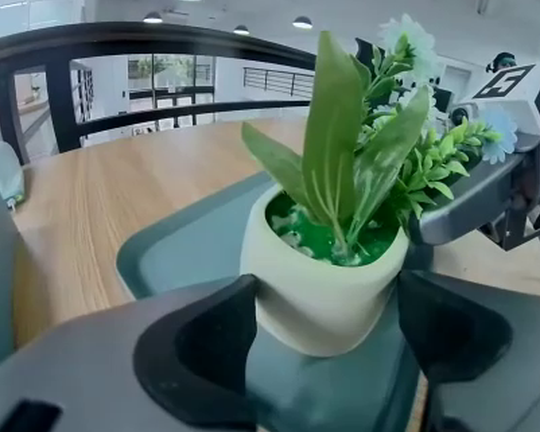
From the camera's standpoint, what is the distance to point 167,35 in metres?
0.39

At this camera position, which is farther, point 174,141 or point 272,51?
point 272,51

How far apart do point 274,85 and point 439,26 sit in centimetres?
526.3

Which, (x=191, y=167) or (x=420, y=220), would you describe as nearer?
(x=420, y=220)

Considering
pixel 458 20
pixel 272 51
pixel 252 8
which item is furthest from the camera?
pixel 252 8

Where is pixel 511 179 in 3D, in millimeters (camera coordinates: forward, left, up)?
(67, -141, 15)

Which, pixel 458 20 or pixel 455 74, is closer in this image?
pixel 458 20

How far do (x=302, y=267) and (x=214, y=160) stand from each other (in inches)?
12.44

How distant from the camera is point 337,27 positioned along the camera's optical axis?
149.10 inches

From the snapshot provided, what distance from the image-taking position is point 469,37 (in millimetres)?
2007

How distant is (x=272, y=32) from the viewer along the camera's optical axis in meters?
4.76

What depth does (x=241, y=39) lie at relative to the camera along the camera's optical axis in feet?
1.69

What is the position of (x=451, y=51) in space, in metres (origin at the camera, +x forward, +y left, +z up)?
(2.528, -4.113, 3.819)

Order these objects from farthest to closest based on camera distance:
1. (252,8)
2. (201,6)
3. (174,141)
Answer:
(252,8) > (201,6) > (174,141)

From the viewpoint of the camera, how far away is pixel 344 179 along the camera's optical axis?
8.6 centimetres

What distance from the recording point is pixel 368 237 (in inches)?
3.69

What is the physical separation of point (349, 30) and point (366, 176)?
6288mm

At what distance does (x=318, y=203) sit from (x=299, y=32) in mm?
6790

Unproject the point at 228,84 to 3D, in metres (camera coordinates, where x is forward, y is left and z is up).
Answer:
(6.810, 1.801, 4.844)

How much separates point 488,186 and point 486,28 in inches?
244.07

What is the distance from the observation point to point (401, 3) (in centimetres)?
246.7

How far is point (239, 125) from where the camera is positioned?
0.55 metres

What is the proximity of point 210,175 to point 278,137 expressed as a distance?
0.793ft
